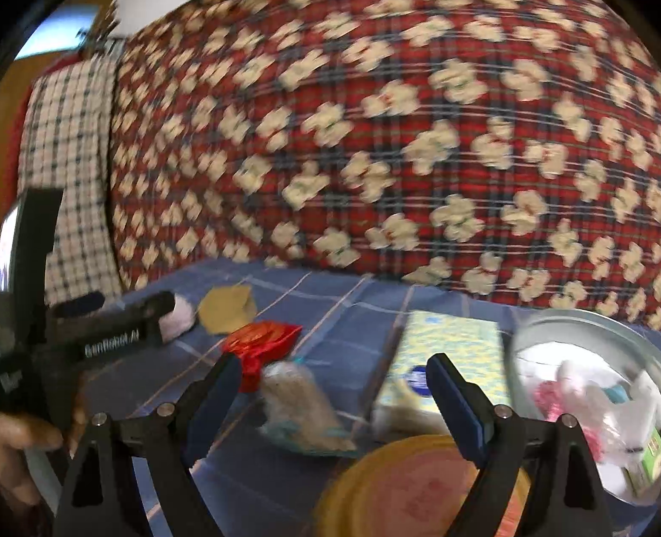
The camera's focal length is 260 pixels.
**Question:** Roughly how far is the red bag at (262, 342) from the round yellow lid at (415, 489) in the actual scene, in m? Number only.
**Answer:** 0.168

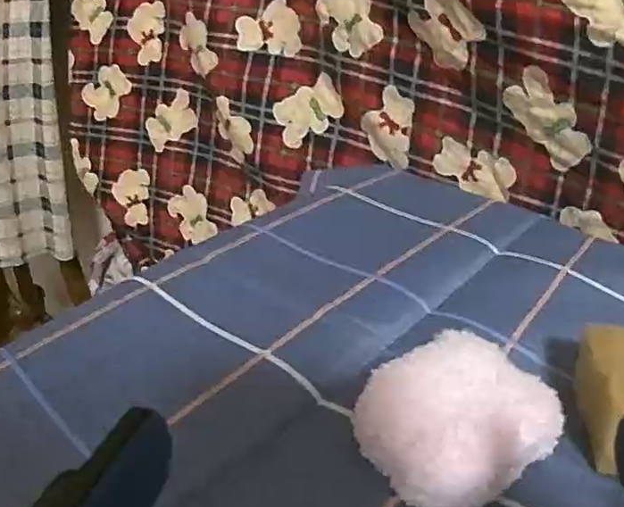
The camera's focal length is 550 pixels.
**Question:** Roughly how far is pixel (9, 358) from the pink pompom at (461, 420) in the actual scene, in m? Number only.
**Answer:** 0.212

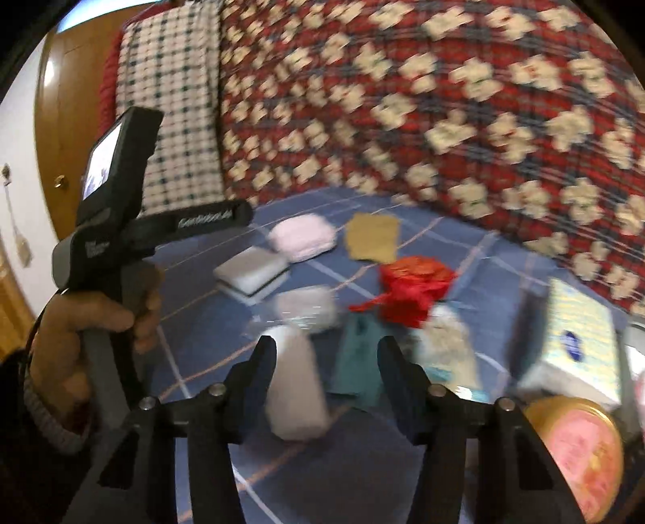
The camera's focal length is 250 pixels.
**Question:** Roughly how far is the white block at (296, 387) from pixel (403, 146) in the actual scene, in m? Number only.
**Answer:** 0.419

